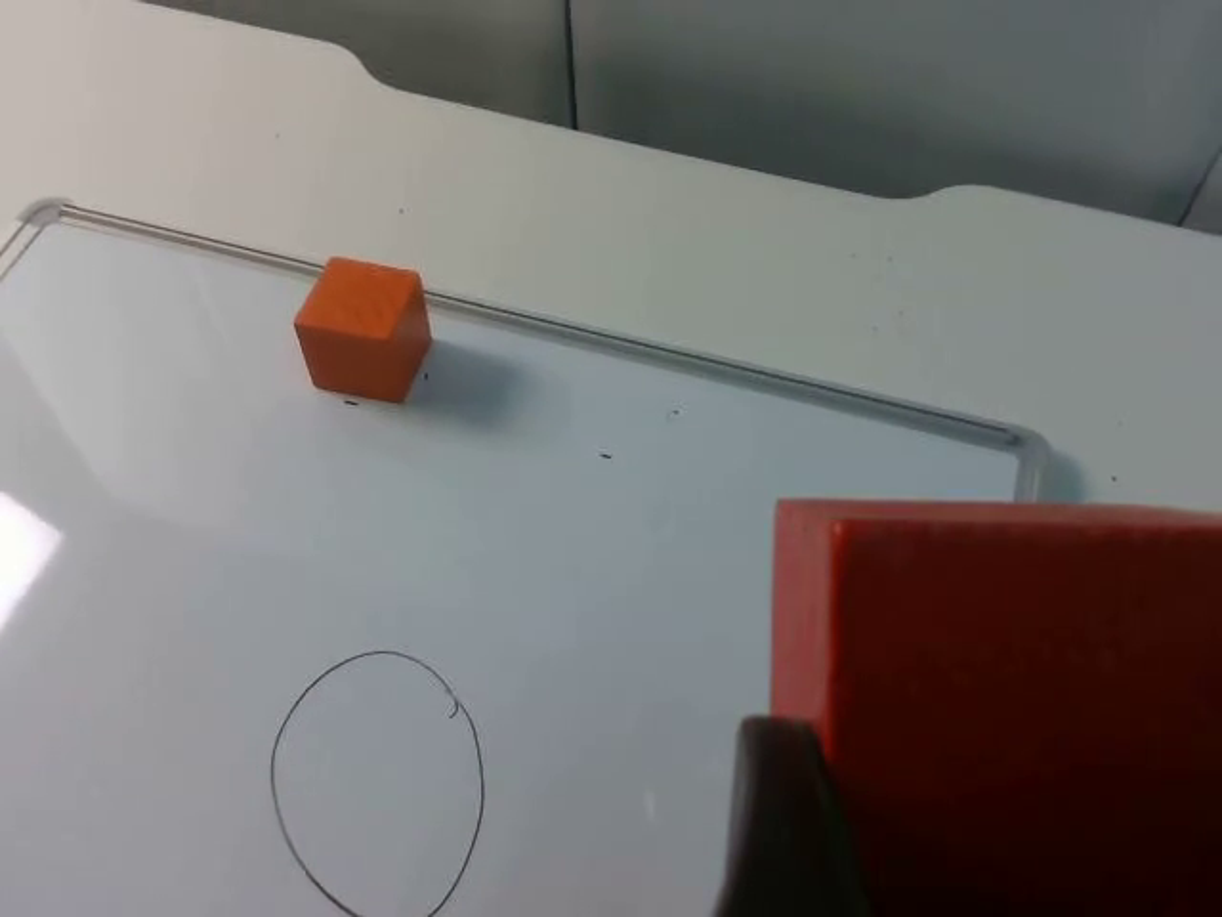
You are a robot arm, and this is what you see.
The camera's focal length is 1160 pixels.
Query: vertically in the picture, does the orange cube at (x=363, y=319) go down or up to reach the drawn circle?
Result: down
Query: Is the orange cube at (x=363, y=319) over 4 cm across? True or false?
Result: true
